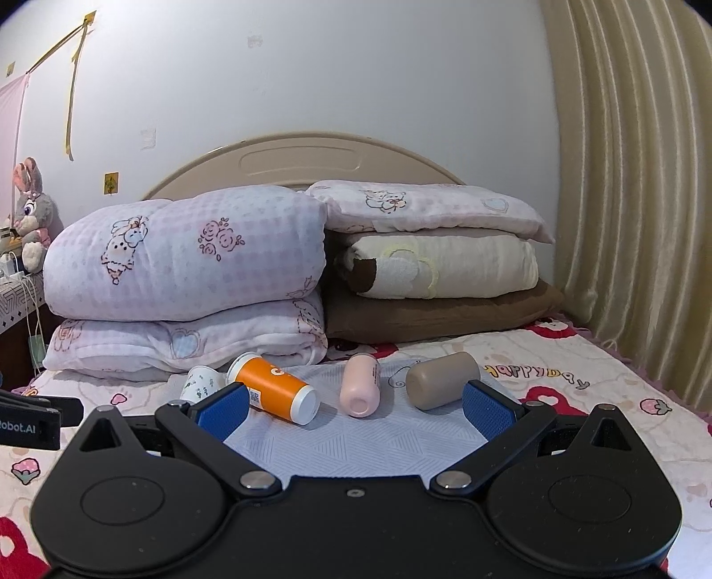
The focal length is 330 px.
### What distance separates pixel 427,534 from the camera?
Approximately 4.4 centimetres.

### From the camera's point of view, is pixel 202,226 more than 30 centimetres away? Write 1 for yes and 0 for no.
1

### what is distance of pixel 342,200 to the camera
Approximately 70.9 centimetres.

